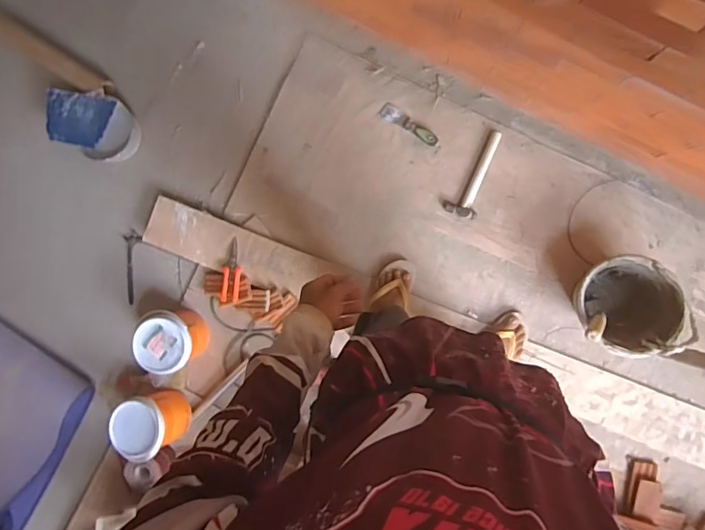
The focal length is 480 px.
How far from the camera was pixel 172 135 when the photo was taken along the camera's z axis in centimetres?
145.1

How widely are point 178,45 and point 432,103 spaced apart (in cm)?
77.3

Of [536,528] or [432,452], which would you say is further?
[432,452]

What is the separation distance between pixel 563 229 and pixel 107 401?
1.437 meters

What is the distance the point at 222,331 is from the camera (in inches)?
58.16

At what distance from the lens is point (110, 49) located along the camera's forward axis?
146.8 centimetres

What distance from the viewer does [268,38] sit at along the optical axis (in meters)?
1.362

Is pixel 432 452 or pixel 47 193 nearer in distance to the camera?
pixel 432 452

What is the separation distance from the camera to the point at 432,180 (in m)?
1.372

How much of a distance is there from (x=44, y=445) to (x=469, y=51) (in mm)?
1717

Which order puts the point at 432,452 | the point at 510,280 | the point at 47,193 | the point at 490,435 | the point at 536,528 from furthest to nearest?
the point at 47,193
the point at 510,280
the point at 490,435
the point at 432,452
the point at 536,528

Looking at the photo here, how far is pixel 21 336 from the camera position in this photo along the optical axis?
1564 mm

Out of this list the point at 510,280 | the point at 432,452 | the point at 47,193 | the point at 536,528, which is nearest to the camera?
the point at 536,528

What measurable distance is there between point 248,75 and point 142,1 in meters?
0.405

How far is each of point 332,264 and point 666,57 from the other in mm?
907

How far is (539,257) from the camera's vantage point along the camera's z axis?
4.422ft

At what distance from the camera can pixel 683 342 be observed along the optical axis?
3.820 ft

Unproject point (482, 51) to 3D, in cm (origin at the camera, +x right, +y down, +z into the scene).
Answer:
(31.2, -51.2, 115.1)

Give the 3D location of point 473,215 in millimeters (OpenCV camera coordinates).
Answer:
(344, -141, 1364)

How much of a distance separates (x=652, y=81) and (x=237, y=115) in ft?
3.435

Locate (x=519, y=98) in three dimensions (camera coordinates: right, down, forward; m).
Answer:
(0.431, -0.428, 1.236)

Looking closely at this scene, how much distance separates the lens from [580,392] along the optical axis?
136.2cm

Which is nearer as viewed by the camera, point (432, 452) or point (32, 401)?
point (432, 452)
